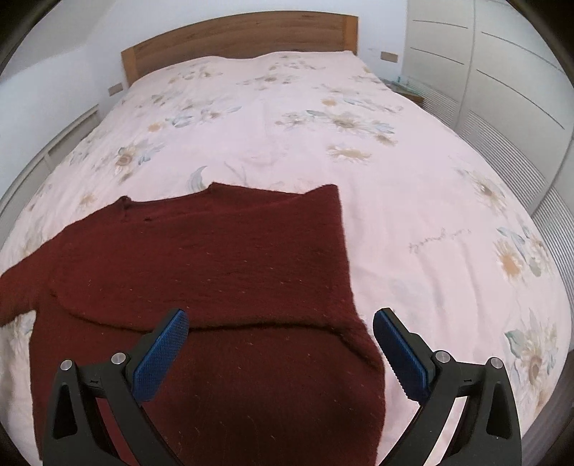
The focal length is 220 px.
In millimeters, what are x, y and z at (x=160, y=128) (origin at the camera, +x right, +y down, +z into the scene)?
(-373, -357, 537)

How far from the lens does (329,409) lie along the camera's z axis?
14.5 cm

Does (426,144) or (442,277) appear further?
(426,144)

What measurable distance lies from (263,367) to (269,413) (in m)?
0.044

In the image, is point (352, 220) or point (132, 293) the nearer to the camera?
point (132, 293)

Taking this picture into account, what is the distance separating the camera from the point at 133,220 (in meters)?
0.278

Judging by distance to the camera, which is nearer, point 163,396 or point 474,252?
point 163,396

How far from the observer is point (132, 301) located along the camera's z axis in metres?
0.199

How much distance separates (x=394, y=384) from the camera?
0.161 m

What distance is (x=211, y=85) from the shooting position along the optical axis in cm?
77.9

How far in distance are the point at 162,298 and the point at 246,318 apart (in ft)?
0.304

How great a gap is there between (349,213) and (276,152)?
18.7cm

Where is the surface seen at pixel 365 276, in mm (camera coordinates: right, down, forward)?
(89, 34, 230)

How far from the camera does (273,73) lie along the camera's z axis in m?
0.848

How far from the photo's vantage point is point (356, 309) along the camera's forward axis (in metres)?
0.209

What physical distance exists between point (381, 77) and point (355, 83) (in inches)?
34.76

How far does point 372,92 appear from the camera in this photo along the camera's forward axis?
69.7 centimetres

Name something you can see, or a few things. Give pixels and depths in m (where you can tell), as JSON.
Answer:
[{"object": "wooden headboard", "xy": [237, 39]}, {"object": "dark red sweater", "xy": [215, 272], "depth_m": 0.221}, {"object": "flowered bedspread", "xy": [413, 201], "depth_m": 0.296}]
